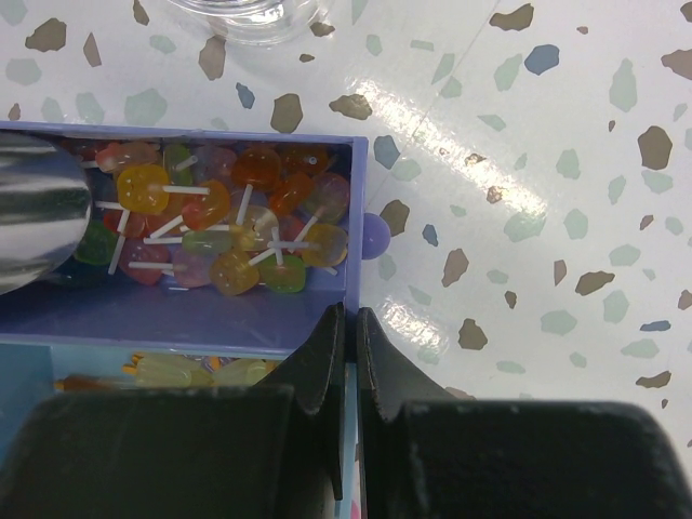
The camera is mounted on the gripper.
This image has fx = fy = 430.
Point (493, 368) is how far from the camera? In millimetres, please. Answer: approximately 236 millimetres
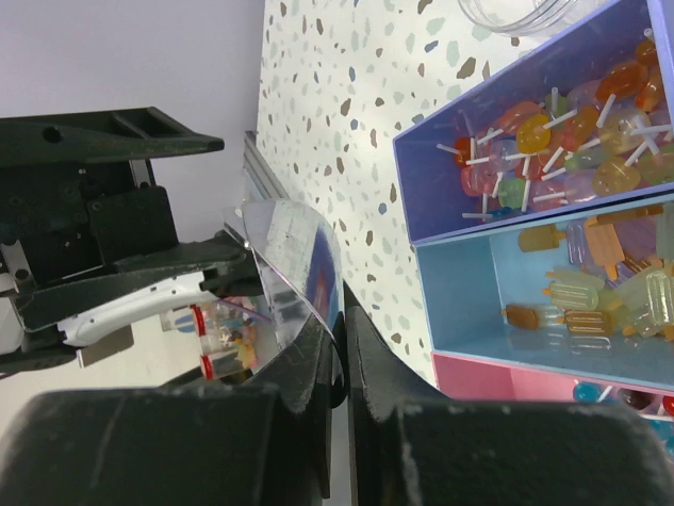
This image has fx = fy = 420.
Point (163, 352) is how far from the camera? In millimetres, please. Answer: approximately 2084 millimetres
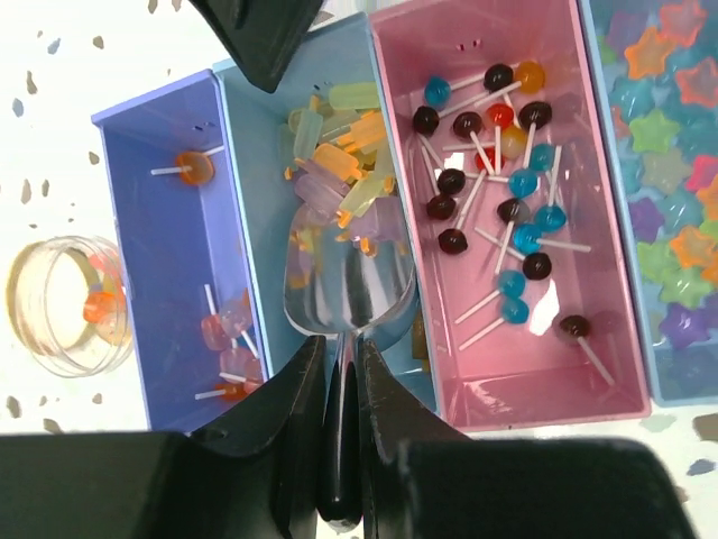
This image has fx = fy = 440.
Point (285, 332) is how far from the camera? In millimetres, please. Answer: approximately 209 millimetres
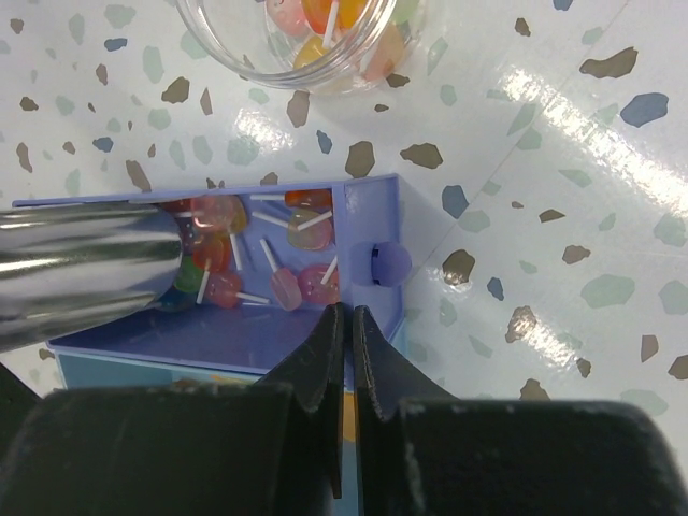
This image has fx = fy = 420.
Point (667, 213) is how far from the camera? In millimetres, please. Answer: approximately 172 millimetres
